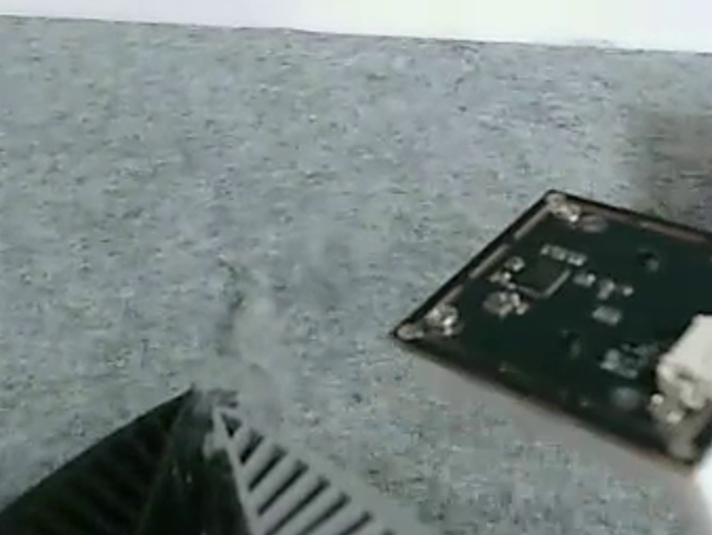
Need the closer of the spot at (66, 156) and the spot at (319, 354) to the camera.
The spot at (319, 354)
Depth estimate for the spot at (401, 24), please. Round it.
45 cm
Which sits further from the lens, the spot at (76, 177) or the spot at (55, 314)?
The spot at (76, 177)
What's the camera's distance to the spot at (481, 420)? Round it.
27 cm
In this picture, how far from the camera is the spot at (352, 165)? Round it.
37 cm
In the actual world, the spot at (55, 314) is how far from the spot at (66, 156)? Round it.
10 cm
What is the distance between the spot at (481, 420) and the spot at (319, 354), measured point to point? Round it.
5 cm
